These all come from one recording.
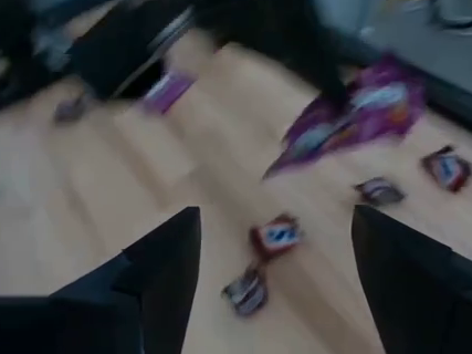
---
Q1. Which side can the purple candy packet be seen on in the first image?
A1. right

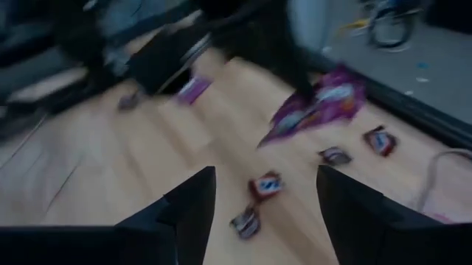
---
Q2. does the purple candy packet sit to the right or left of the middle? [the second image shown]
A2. right

